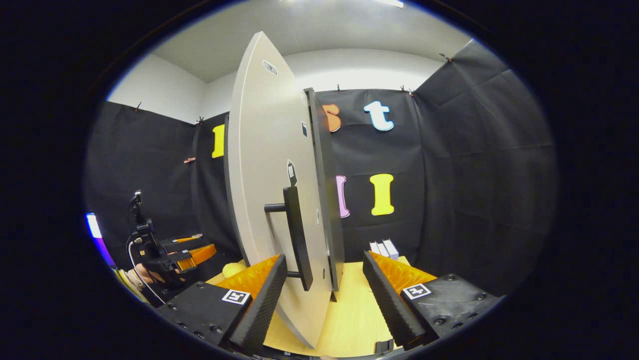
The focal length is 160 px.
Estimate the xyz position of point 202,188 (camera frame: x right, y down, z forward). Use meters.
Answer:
(-0.900, 0.106, 0.982)

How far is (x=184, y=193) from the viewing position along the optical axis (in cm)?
88.1

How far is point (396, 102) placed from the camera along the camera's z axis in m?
0.914

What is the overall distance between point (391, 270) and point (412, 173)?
3.109 feet

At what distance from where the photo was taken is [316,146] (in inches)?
17.59

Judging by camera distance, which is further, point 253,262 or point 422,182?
point 422,182

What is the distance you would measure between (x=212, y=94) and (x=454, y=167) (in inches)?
88.07

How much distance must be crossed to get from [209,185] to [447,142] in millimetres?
1570

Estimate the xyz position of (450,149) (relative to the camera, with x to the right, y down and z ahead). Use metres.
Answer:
(0.700, -0.168, 0.678)

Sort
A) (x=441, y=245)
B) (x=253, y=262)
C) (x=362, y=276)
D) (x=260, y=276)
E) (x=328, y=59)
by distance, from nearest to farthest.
(x=260, y=276) → (x=253, y=262) → (x=362, y=276) → (x=441, y=245) → (x=328, y=59)

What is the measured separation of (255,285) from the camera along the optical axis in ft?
0.263

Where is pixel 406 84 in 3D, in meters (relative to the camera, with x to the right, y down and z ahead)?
(0.665, -0.834, 0.974)

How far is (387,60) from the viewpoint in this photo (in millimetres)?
1033

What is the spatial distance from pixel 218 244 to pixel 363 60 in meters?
2.079

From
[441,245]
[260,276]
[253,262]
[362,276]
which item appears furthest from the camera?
[441,245]

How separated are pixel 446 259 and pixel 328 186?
91.2 cm

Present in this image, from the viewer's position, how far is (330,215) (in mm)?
447

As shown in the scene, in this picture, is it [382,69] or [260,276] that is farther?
[382,69]

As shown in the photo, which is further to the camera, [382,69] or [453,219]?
[382,69]

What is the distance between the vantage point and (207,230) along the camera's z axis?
0.946 m

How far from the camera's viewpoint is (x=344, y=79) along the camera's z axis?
3.505 feet

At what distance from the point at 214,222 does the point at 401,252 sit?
1.317 metres

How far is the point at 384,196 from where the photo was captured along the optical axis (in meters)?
0.910
